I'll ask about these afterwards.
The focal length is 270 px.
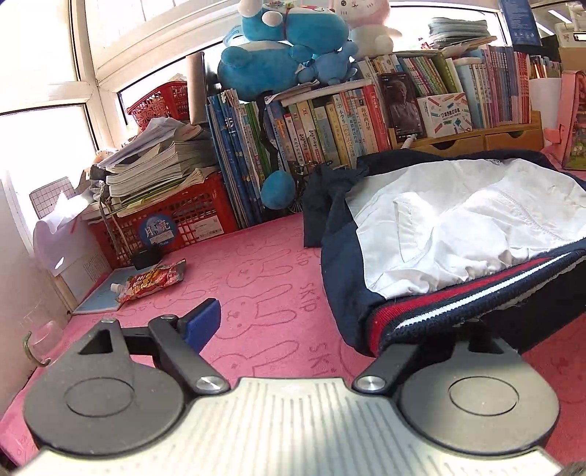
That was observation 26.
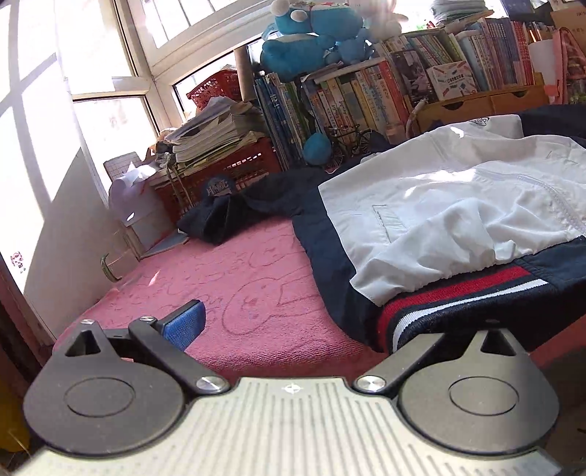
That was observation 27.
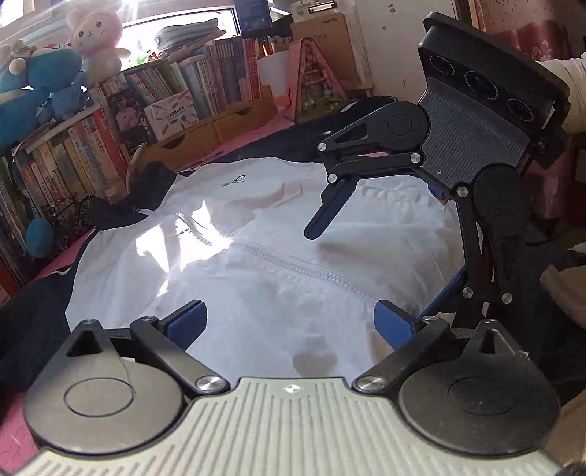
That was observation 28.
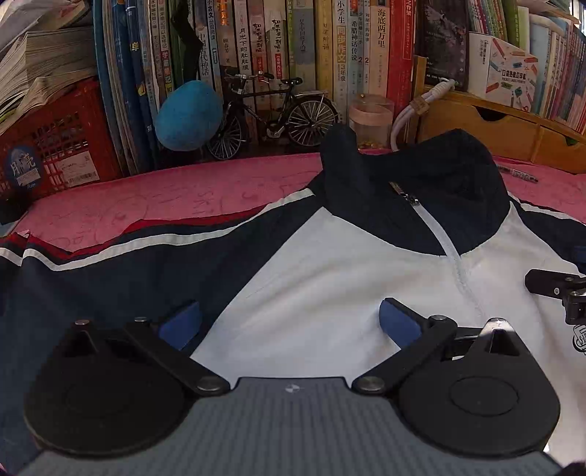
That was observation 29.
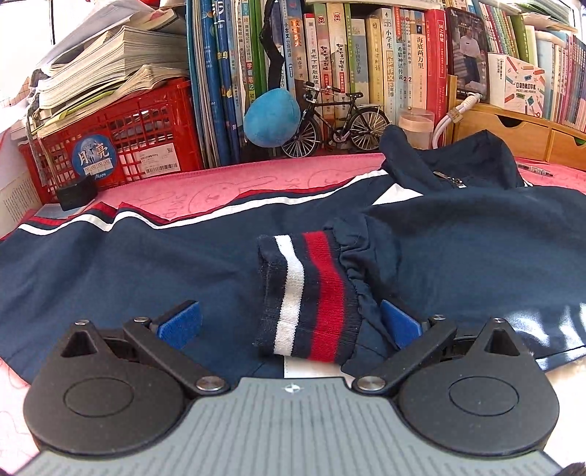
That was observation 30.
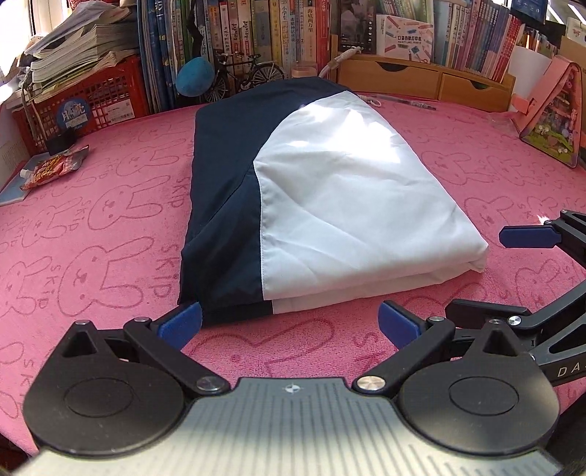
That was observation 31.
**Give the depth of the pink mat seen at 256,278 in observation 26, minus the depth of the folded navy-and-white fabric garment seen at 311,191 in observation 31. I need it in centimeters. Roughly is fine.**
19 cm

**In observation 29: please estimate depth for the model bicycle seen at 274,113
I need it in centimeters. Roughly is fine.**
30 cm

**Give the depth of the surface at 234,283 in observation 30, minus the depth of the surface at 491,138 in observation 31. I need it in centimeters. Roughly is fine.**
-23 cm

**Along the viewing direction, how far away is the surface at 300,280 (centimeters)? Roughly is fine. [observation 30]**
14 cm

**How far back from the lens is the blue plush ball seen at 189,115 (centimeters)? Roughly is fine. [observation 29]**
24 cm

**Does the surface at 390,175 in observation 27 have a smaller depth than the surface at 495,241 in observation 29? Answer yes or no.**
no

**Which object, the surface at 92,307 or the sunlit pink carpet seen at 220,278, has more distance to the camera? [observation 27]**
the surface at 92,307

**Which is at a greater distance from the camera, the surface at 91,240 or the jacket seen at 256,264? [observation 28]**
the surface at 91,240

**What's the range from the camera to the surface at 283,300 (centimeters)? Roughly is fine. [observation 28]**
19 cm

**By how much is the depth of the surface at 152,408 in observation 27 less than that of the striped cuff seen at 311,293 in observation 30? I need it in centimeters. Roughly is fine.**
9 cm

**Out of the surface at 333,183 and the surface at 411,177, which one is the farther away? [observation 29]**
the surface at 411,177

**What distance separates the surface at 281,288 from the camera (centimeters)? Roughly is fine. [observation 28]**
20 cm

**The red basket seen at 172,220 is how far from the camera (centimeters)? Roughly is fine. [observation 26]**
56 cm

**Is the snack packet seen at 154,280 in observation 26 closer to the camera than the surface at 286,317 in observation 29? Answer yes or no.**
no

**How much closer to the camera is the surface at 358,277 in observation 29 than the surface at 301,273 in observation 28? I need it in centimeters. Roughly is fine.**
5 cm

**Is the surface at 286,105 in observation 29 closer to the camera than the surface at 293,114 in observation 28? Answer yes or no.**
yes

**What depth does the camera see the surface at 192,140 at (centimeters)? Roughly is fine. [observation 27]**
66 cm

